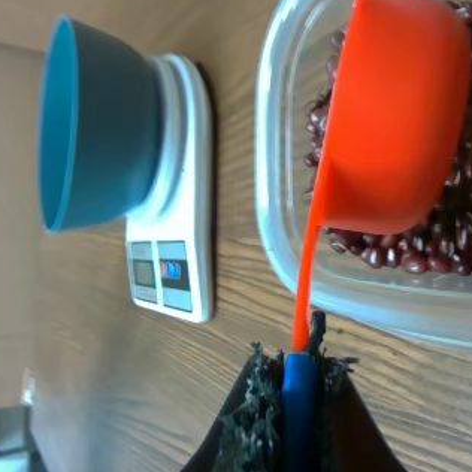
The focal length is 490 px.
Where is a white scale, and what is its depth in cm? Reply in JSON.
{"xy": [169, 223], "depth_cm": 38.8}
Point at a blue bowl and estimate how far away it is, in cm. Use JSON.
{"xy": [99, 144], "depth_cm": 32.3}
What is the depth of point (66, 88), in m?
0.435
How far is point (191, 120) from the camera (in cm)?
36.5
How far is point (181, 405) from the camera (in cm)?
40.9
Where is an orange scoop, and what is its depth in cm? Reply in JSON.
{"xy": [401, 87], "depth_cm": 9.9}
